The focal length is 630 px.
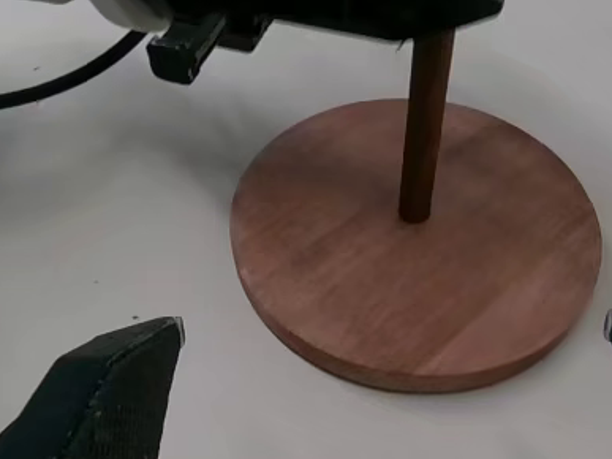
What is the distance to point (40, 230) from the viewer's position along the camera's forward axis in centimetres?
25.6

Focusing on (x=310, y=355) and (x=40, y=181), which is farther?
(x=40, y=181)

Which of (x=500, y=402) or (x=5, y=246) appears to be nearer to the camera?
(x=500, y=402)

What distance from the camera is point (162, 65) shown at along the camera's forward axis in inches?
7.09

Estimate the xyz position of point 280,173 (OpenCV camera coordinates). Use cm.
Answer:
(-1.0, -2.2, 25.7)

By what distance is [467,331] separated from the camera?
0.684 feet

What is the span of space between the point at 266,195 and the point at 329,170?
0.028 meters

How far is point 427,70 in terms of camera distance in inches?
7.54

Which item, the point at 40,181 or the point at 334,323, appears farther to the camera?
the point at 40,181

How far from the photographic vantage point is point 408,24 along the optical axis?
0.181m

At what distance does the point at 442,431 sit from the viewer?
0.647 ft

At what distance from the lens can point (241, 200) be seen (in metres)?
0.249

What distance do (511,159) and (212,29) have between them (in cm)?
13.6

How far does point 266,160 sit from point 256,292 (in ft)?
0.209

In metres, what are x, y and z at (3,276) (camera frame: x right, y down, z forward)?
(-0.115, 0.018, 0.242)

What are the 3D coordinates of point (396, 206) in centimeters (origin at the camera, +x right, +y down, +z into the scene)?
(3.5, -0.9, 24.4)

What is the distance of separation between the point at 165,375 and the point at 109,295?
0.492 ft

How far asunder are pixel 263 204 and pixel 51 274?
0.280ft

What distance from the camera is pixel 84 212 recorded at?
0.857 feet

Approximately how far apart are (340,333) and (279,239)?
0.046m

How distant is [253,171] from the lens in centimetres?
25.8
